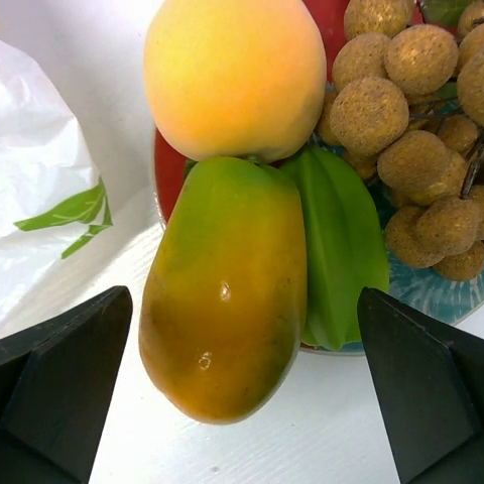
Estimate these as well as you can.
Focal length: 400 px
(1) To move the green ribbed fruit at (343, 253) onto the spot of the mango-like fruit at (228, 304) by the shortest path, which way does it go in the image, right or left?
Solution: left
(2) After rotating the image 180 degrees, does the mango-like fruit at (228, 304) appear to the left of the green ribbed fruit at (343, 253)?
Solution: no
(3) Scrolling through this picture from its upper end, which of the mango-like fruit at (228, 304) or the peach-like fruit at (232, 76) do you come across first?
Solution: the peach-like fruit
